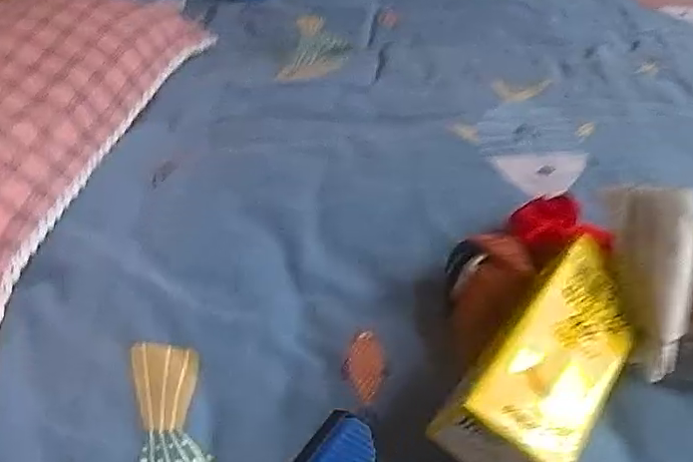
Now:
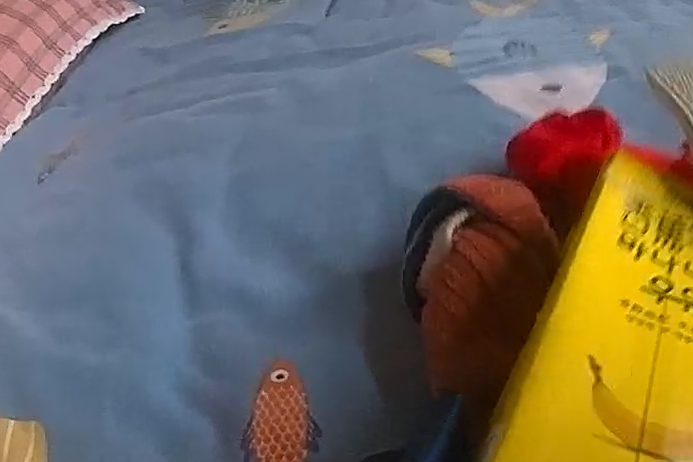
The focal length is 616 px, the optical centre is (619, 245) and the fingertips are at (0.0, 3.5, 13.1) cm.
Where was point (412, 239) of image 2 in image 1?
[449, 269]
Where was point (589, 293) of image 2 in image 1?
[536, 319]
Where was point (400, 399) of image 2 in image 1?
[437, 356]
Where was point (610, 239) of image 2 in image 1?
[557, 290]
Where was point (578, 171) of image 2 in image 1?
[551, 241]
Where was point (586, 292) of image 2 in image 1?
[534, 319]
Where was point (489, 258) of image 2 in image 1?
[495, 285]
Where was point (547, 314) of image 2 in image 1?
[511, 326]
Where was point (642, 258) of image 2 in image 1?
[571, 303]
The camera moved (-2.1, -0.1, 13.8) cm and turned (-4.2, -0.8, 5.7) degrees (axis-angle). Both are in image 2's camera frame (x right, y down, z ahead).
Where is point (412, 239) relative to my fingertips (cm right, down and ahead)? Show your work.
Match in image 1: (449, 269)
Lens distortion: small
Corrected for the turn = (449, 269) rotated by (4.2, 0.8, -5.7) degrees = (459, 240)
Parallax in x = 459 - 412 = 47 px
Pixels from centre = 459 - 619 = -160 px
Depth = (focal length × move right - pixels from centre × move ahead) / parallax = (616 × (-2.1) - (-160) × 13.8) / 47 = (-1293.6 - (-2208)) / 47 = 914.4 / 47 = 19.5 cm
Right of the camera ≈ -6.9 cm
Down from the camera ≈ -0.2 cm
Offset = (right, down, depth) - fingertips = (-6.9, -0.2, 19.5) - (0.0, 3.5, 13.1) = (-6.9, -3.7, 6.4) cm
Would the fingertips close on that exact spot? no
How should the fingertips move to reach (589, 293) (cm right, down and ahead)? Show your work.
Match in image 1: (536, 319)
Lens distortion: too large to triangulate
Depth ≈ 12.4 cm
Right of the camera = (x - centre x) × depth / focal length = (589 - 619) × 12.4 / 616 = -0.6 cm
Down from the camera = (y - centre y) × depth / focal length = (293 - 245) × 12.4 / 616 = 1.0 cm
Offset = (right, down, depth) - fingertips = (-0.6, 1.0, 12.4) - (0.0, 3.5, 13.1) = (-0.6, -2.5, -0.7) cm
Would the fingertips close on that exact spot? no
